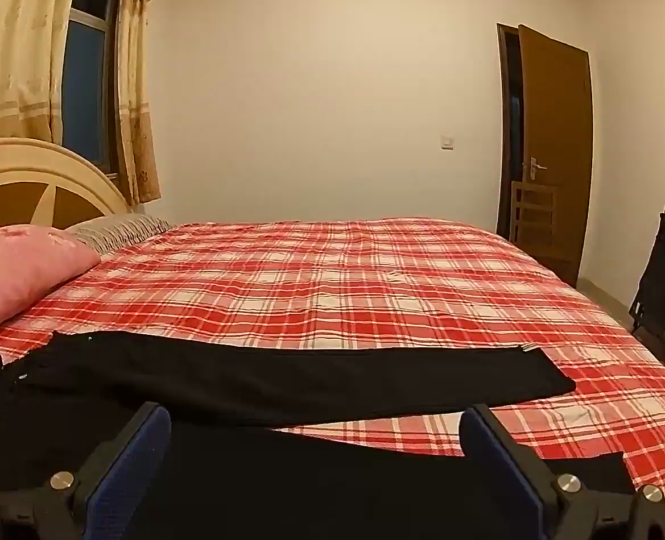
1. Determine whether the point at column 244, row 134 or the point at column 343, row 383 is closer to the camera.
point at column 343, row 383
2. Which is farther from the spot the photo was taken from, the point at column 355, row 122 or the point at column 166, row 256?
point at column 355, row 122
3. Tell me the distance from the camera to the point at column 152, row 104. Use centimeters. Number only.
209.2
